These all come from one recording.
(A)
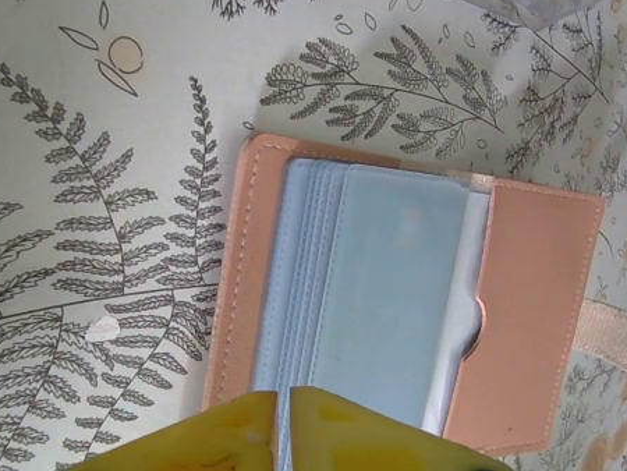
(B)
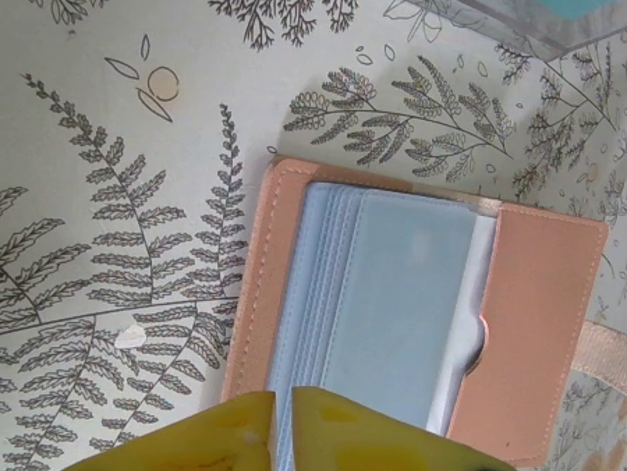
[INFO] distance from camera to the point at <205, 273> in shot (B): 13.4 cm
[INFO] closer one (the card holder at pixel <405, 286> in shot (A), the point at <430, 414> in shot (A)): the card holder at pixel <405, 286> in shot (A)
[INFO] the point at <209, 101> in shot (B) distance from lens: 12.3 cm
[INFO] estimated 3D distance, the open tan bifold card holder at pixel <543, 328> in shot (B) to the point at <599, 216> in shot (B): 9.5 cm
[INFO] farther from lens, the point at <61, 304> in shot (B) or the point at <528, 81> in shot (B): the point at <528, 81> in shot (B)
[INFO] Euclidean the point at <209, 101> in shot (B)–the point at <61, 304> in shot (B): 5.6 cm
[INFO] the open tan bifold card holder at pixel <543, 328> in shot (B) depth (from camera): 21.6 cm
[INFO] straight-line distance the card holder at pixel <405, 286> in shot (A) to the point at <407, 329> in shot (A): 1.4 cm
